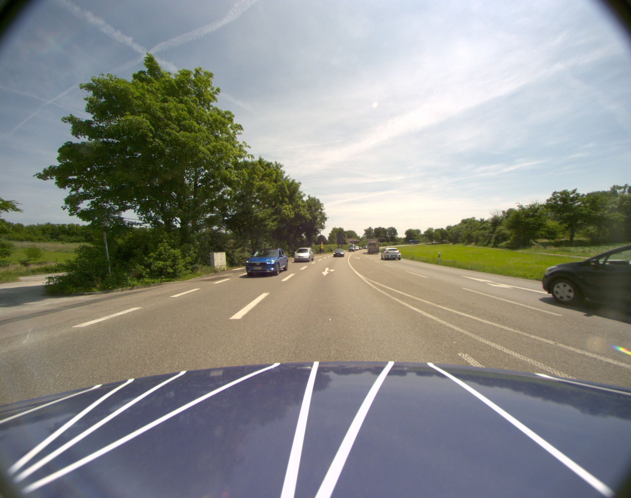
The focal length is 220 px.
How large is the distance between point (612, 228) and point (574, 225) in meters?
12.7

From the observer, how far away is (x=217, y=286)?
1045 cm

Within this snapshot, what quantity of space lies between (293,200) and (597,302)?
30028 millimetres

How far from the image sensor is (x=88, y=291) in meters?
10.1

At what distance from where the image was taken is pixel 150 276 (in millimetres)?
11633

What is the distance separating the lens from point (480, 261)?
21.1 metres

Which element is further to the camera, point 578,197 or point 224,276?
point 578,197

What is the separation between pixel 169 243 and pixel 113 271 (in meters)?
2.76

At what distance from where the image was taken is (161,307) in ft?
22.6

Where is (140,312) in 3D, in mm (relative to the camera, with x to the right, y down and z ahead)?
(-5109, 1763, 6432)

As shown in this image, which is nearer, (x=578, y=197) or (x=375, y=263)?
(x=375, y=263)

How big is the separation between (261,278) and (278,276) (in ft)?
3.22

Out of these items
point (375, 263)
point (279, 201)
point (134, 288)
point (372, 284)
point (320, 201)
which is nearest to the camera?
point (372, 284)

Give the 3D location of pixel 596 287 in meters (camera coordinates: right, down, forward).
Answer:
(6.00, 0.78, 4.76)

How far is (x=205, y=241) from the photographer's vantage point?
18.3m

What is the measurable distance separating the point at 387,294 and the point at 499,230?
67.9 m

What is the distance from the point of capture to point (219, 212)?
1901 cm

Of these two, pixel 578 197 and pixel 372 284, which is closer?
pixel 372 284

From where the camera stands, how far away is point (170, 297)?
836cm

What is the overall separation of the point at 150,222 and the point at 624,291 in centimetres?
1775

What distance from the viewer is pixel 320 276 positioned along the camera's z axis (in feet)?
43.1

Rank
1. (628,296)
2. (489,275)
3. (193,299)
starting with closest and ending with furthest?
(628,296)
(193,299)
(489,275)

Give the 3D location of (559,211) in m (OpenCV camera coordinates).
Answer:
(69.29, -11.52, 63.28)
